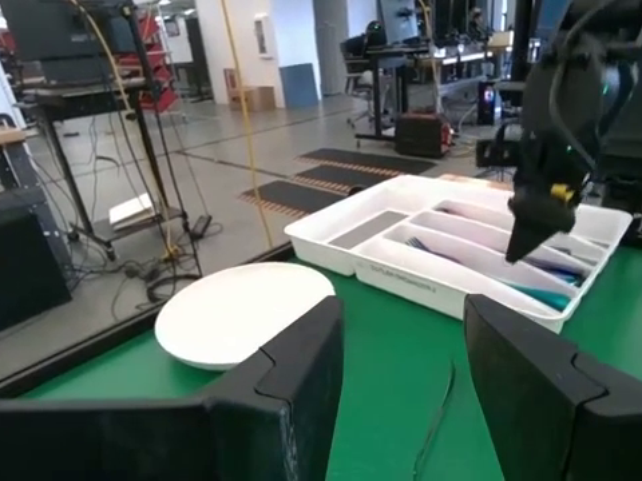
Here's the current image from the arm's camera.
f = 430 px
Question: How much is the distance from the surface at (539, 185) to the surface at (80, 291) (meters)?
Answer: 2.58

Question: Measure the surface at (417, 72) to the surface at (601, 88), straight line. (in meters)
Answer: 4.73

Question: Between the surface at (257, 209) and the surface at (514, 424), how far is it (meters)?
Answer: 3.28

